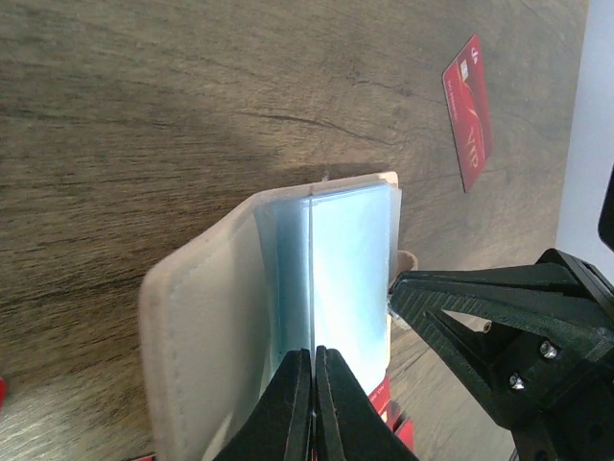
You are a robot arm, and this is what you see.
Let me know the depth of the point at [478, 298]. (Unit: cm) The point at [478, 298] sits about 15.4 centimeters away.
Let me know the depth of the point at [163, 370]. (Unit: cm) The point at [163, 370] sits about 8.6 centimeters away.
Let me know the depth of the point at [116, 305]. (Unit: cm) The point at [116, 305] sits about 9.5 centimeters away.
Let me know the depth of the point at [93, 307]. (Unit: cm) The point at [93, 307] sits about 9.1 centimeters away.
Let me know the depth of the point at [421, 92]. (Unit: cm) The point at [421, 92] sits about 19.2 centimeters away.
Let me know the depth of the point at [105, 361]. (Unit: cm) The point at [105, 361] sits about 9.5 centimeters away.
